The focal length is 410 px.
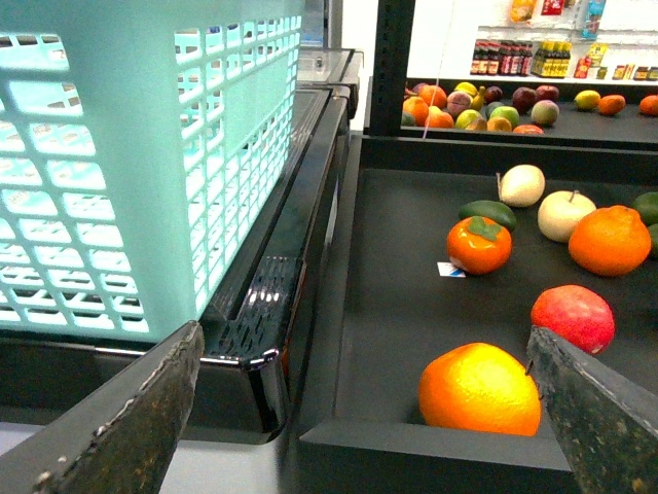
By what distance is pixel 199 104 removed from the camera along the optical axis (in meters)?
0.19

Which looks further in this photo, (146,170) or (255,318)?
(255,318)

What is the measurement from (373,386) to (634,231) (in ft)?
1.40

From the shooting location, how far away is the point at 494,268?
56.4 cm

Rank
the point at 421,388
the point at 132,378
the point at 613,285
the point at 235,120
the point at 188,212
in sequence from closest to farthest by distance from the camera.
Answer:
the point at 132,378
the point at 188,212
the point at 235,120
the point at 421,388
the point at 613,285

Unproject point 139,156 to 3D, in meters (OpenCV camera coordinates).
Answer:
(-0.068, -0.034, 0.148)

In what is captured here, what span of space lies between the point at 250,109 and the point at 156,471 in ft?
0.75

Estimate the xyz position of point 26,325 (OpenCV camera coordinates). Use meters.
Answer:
(-0.153, 0.038, 0.205)

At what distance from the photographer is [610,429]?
7.4 cm

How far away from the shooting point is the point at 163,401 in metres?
0.08

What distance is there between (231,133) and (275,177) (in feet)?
0.52

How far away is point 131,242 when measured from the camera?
170mm

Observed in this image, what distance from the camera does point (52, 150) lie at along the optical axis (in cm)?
14.4

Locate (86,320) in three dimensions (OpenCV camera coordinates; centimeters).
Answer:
(-12.1, 3.5, 20.4)

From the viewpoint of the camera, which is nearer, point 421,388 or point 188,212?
point 188,212

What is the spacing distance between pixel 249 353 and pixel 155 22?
0.14 m

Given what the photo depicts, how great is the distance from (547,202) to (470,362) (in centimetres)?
45.2

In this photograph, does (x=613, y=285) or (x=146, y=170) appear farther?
(x=613, y=285)

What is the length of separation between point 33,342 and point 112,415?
7.00 inches

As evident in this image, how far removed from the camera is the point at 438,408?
1.030 feet

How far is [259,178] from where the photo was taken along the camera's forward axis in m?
0.32

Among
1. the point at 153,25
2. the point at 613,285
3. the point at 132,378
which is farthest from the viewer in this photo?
the point at 613,285

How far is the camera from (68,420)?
65mm
